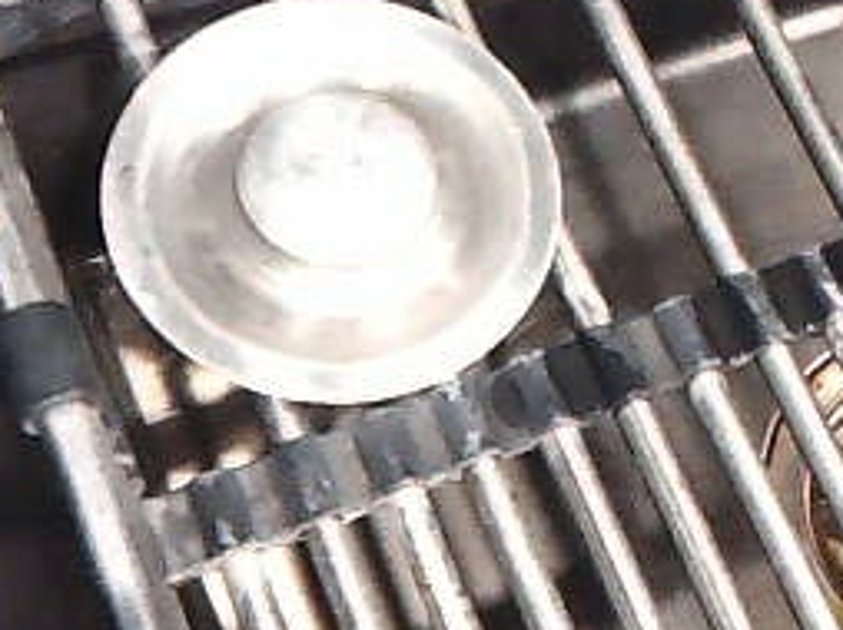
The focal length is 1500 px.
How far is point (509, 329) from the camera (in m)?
0.300
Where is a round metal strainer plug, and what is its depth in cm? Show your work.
Location: (330, 197)
Endpoints: (101, 200), (559, 200)
Apparent span = 559 - 101 = 458 px
Actual span ≈ 8.7 cm
Depth = focal length · actual span / apparent span = 1500 · 8.7 / 458 = 28.5 cm
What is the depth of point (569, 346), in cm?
29.8
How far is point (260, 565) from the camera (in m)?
0.278
